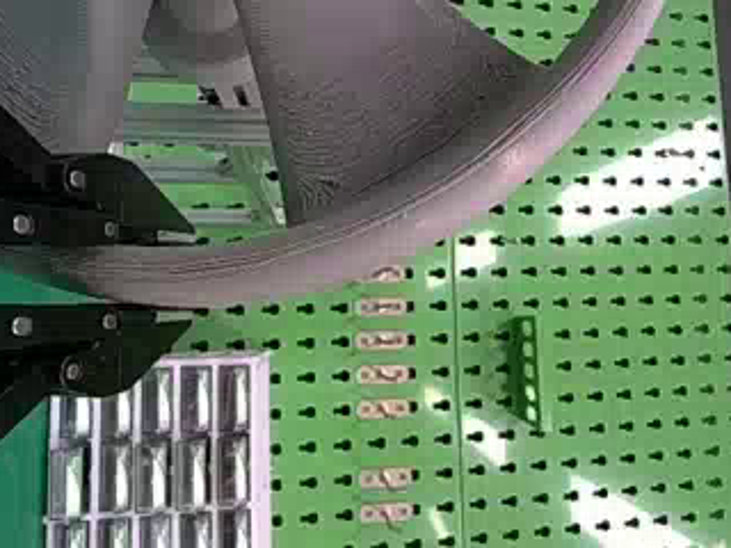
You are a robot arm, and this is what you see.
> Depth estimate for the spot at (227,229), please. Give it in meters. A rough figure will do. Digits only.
0.73
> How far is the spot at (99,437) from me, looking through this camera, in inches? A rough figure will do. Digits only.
21
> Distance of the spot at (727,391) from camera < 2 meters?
yes
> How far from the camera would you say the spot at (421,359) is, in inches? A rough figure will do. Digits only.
29
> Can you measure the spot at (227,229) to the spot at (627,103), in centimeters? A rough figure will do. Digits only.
69
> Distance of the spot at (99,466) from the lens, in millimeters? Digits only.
541
